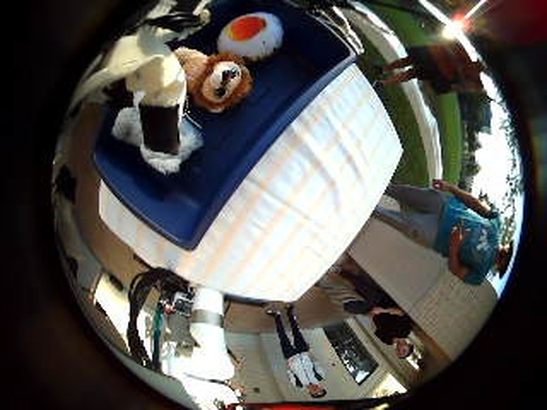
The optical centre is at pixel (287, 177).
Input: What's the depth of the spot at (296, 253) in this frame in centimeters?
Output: 31.9 centimetres
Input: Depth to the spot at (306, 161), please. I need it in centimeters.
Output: 25.5 centimetres
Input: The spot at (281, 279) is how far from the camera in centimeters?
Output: 33.4 centimetres
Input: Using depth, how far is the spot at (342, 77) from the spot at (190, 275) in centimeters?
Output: 62.2 centimetres
